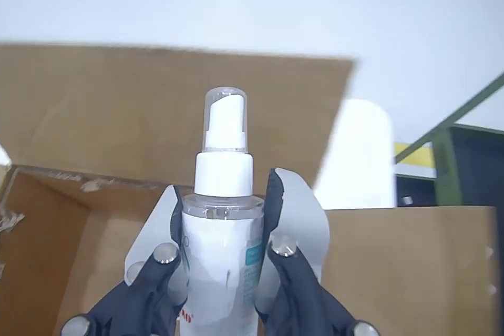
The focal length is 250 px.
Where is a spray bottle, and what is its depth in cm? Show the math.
Location: (222, 248)
Edges: (182, 221), (262, 223)
Span in the image = sqrt((262 - 182)^2 + (223 - 221)^2) = 80 px
Physical span ≈ 3.5 cm
Distance = focal length * physical span / span in the image = 250 * 3.5 / 80 = 10.9 cm
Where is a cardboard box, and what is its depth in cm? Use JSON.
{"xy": [95, 129], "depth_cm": 20.6}
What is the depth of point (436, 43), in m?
1.29
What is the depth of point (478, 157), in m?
0.60
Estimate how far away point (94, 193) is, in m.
0.30
